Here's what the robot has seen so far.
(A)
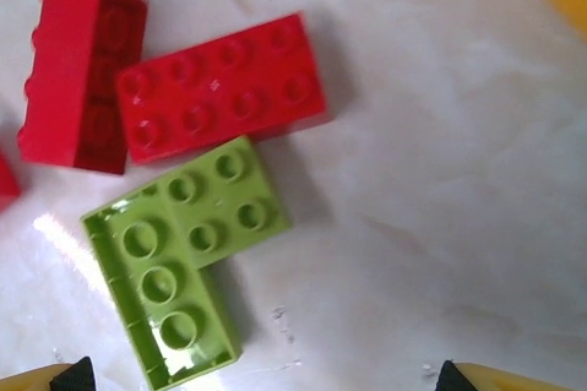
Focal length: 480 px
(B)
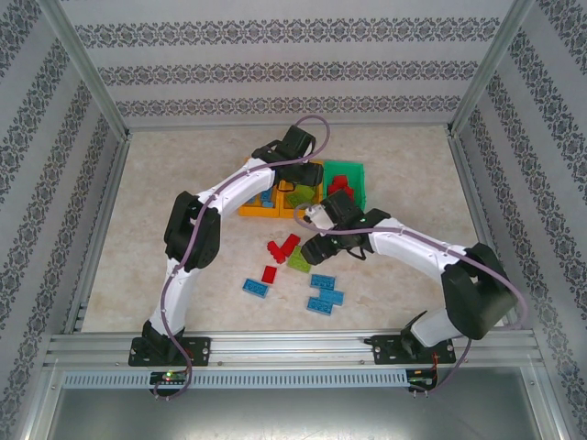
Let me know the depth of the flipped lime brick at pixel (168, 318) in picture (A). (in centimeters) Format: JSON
{"result_cm": 16.0}
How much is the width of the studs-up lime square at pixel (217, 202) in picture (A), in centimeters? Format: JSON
{"result_cm": 3.1}
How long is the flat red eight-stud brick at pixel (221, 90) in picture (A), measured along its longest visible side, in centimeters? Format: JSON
{"result_cm": 6.3}
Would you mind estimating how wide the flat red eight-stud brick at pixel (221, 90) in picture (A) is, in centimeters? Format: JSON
{"result_cm": 3.1}
